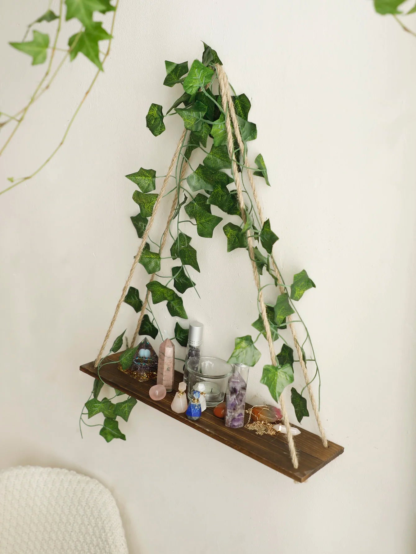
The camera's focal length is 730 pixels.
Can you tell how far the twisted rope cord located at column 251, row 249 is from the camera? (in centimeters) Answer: 93.7 cm.
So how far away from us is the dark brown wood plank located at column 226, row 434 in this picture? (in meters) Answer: 0.948 m.
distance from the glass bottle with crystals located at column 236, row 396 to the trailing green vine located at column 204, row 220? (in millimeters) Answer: 238 mm.
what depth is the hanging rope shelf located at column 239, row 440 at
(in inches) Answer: 36.9 in.
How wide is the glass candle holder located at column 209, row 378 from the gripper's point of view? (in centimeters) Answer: 6.8 cm.
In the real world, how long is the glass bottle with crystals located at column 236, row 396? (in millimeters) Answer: 85 mm.
